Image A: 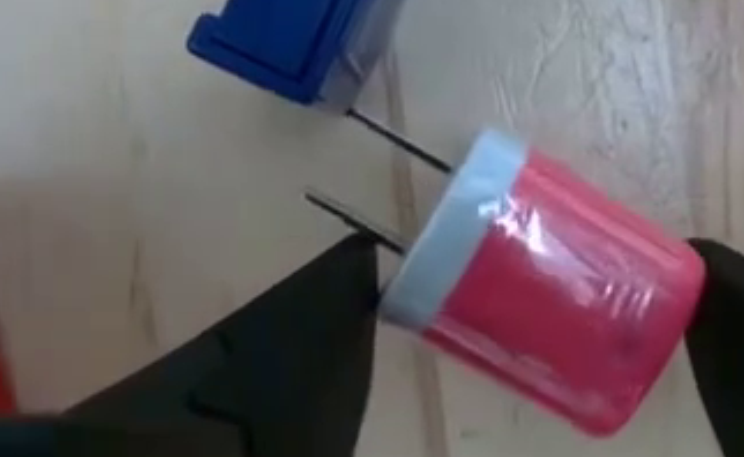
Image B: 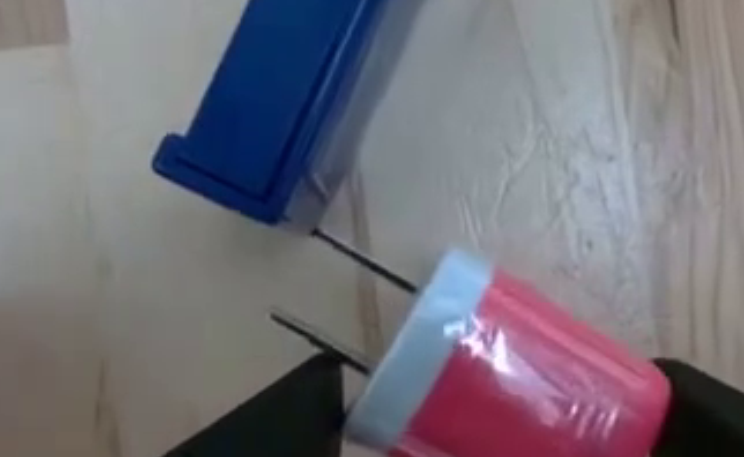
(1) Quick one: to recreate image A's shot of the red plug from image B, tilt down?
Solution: Yes.
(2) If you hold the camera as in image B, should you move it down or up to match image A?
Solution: Down.
